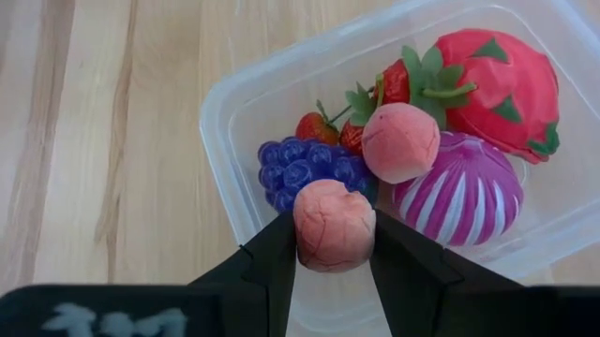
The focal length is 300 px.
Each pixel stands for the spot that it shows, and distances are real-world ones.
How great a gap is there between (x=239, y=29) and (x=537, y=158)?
18.5cm

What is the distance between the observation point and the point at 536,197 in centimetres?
16.0

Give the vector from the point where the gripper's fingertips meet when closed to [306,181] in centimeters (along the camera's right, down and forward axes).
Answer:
(-0.8, -1.4, 1.2)

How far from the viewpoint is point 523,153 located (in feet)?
0.45

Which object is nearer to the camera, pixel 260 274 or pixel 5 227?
pixel 260 274

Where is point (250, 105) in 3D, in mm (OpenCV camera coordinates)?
(-31, -40, 186)

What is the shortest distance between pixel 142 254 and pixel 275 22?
164 mm

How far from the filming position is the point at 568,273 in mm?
150

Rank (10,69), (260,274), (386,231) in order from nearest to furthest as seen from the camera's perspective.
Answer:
1. (260,274)
2. (386,231)
3. (10,69)

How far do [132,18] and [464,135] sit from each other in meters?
0.22

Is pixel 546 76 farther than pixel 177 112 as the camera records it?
No

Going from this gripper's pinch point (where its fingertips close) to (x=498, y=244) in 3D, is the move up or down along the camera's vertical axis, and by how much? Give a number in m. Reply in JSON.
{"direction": "down", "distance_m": 0.020}

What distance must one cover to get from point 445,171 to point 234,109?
12.4cm

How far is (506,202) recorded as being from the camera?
0.382ft

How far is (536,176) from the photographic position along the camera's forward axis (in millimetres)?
163

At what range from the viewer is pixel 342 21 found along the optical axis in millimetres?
197

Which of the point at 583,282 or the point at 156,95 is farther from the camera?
the point at 156,95

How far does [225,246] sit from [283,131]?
73 millimetres

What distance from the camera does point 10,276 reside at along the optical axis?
16.9 centimetres

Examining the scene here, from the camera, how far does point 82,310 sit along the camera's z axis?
0.115ft

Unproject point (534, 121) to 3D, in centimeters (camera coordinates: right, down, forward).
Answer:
(10.1, -2.1, 12.9)

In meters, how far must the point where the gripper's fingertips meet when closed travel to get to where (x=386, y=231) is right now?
0.03

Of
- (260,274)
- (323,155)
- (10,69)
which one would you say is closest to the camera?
(260,274)

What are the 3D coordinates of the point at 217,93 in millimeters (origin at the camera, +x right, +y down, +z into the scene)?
(-53, -48, 190)

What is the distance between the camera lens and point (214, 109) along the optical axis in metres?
0.19

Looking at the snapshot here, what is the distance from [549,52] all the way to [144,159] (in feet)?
0.83

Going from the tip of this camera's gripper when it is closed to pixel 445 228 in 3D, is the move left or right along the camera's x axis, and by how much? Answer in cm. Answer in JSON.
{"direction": "right", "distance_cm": 4.7}
